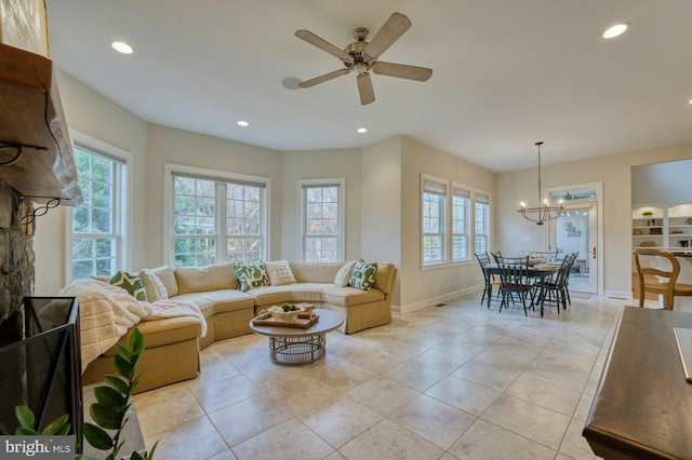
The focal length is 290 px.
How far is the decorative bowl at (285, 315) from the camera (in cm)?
292.4
